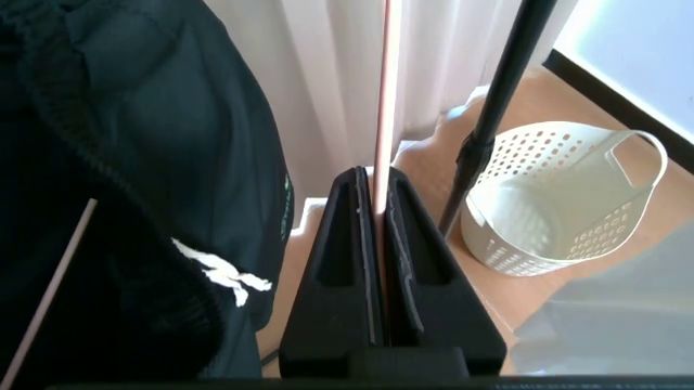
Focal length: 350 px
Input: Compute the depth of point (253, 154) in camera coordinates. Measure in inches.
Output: 13.4 inches
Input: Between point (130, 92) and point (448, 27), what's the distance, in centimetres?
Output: 83.6 centimetres
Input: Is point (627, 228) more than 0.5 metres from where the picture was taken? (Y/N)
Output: Y
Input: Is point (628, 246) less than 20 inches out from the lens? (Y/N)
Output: N
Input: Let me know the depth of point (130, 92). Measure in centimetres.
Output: 20.3 centimetres
